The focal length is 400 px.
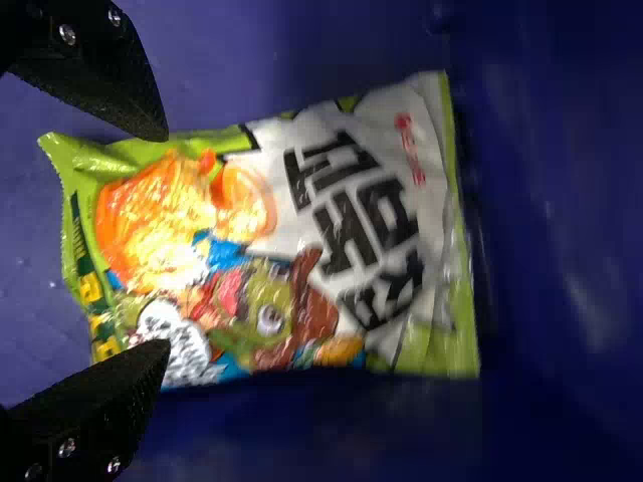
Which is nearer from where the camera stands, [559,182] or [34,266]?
[559,182]

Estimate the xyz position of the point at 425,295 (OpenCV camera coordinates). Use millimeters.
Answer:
(53, 30, 210)

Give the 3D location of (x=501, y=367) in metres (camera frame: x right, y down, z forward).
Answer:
(0.096, 0.070, 0.215)

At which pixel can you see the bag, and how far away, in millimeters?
(291, 241), 200 millimeters

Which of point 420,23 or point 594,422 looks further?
point 420,23

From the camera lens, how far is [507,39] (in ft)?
0.585

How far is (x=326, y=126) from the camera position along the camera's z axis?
0.710 ft

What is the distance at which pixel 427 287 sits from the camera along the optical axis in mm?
210

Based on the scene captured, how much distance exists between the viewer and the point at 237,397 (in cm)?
21.4

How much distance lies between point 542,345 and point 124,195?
22.6cm

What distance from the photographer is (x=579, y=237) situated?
0.154m

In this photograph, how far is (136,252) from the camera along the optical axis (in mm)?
205

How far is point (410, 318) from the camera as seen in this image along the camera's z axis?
0.209m

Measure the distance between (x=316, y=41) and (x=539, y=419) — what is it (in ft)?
0.760

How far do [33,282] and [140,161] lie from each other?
0.124 metres

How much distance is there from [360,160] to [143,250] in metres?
0.122

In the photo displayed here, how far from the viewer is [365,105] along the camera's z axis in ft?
0.739
